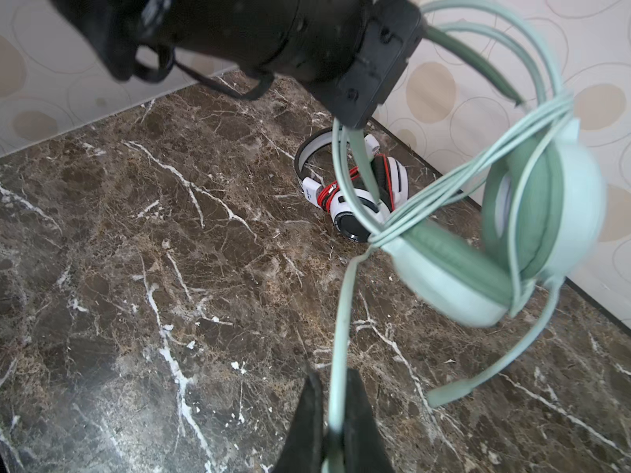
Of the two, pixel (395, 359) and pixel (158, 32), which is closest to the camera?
pixel (158, 32)
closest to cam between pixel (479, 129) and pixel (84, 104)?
pixel (479, 129)
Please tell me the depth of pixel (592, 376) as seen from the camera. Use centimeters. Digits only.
37.4
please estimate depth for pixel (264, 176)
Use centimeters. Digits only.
49.5
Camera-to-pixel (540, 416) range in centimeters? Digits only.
34.7
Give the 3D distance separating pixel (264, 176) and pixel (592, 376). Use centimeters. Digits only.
60.5
